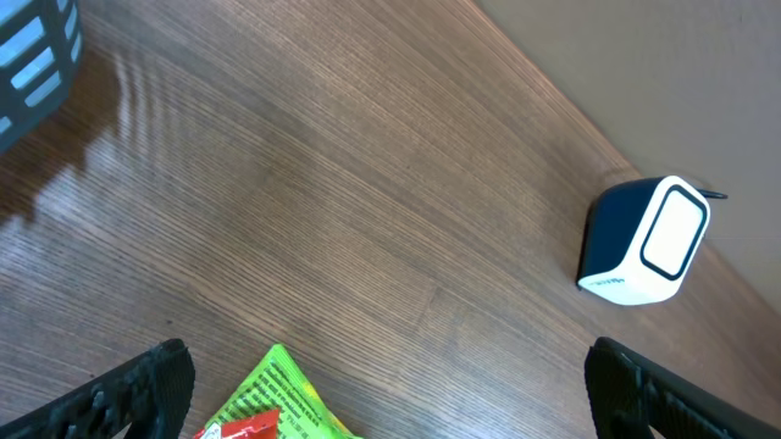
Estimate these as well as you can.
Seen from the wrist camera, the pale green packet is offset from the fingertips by 6.8 centimetres left.
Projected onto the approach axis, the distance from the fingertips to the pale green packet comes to 9.4 centimetres.
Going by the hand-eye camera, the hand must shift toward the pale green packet down.
